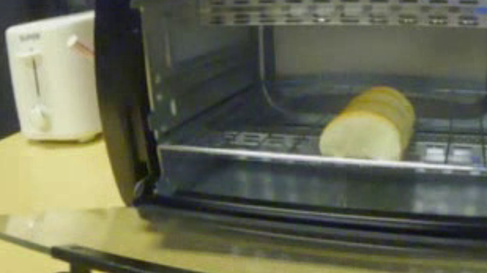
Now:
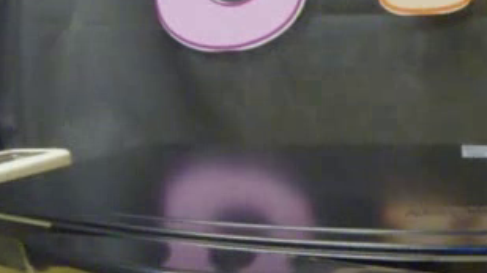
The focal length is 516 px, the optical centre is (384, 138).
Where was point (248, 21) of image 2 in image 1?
out of view
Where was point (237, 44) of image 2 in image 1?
out of view
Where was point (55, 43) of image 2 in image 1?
out of view
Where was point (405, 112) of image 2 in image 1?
out of view
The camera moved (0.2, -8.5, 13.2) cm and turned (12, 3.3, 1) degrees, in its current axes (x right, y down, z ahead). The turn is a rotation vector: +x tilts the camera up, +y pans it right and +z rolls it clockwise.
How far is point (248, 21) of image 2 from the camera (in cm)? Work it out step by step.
Match in image 1: out of view, so can't triangulate
Depth ≈ 65.4 cm
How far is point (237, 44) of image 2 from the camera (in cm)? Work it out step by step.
Match in image 1: out of view, so can't triangulate
Depth ≈ 66.1 cm
